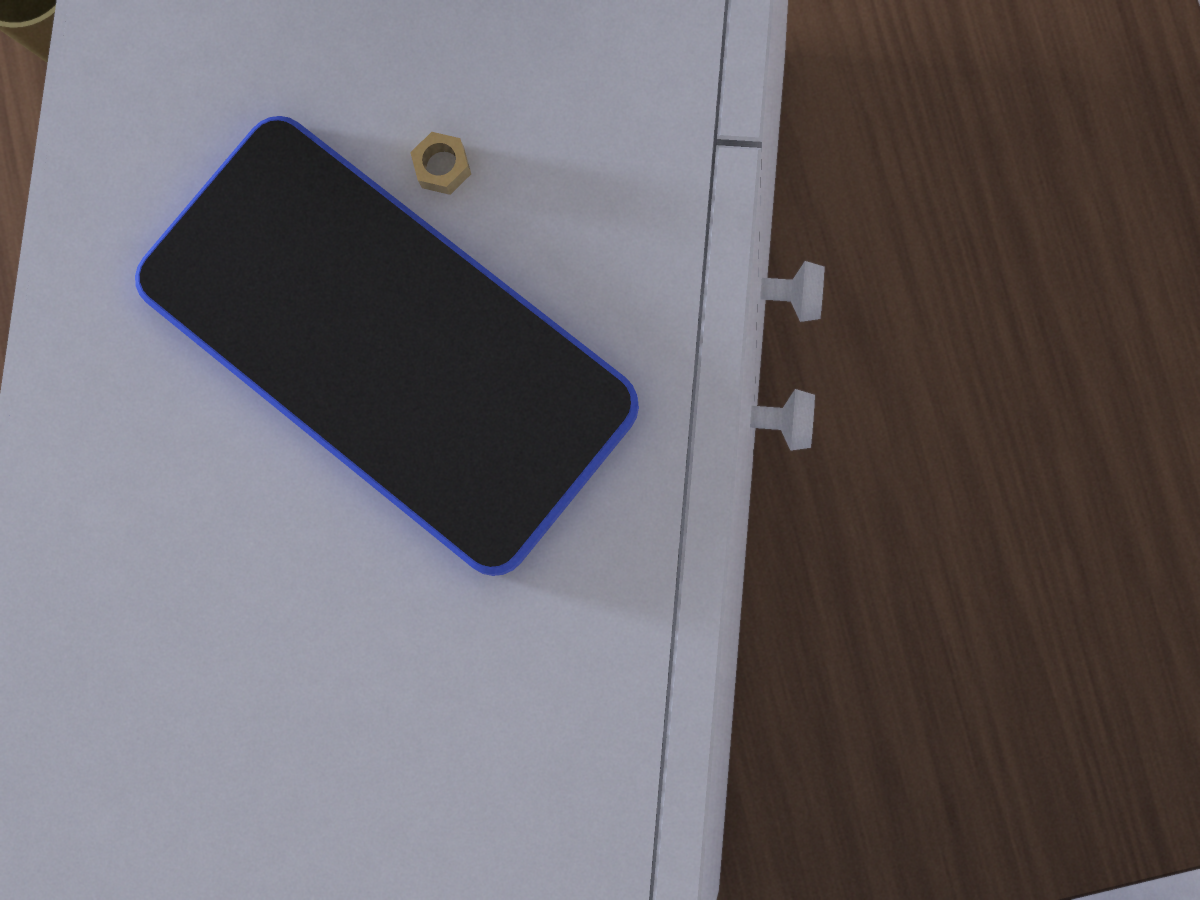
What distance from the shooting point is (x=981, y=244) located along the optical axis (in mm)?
1196

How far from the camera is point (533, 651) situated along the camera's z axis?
22.97 inches

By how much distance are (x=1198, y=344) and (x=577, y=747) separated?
28.25 inches

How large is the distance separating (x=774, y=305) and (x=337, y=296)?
0.631 metres

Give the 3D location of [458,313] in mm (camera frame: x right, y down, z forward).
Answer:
(-43, -41, 594)

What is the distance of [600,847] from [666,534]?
0.094 meters

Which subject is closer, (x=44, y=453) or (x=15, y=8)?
(x=44, y=453)

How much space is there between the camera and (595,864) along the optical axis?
22.50 inches

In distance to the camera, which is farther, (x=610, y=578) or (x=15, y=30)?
(x=15, y=30)

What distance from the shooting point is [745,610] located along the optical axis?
3.835 feet

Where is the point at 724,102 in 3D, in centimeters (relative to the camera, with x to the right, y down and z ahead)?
(3.9, -10.8, 60.8)

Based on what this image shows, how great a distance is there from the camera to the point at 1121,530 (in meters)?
1.161

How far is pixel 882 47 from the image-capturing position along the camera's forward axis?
1.222m

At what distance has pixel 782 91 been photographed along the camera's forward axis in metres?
1.222

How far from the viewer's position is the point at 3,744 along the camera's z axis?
590mm

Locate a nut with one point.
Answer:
(432,148)

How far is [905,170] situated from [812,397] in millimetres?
370
